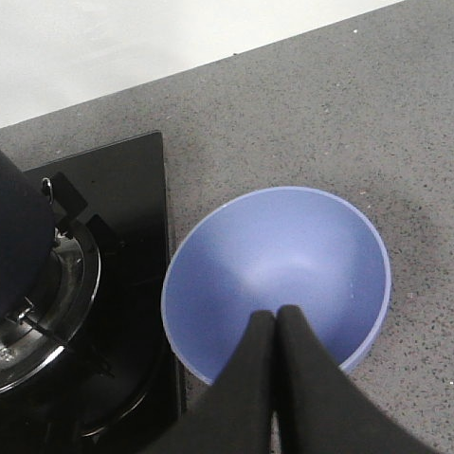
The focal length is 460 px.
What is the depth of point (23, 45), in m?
0.520
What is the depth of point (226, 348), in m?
0.324
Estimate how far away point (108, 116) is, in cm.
56.1
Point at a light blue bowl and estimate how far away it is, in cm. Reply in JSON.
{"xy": [281, 245], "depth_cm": 37.2}
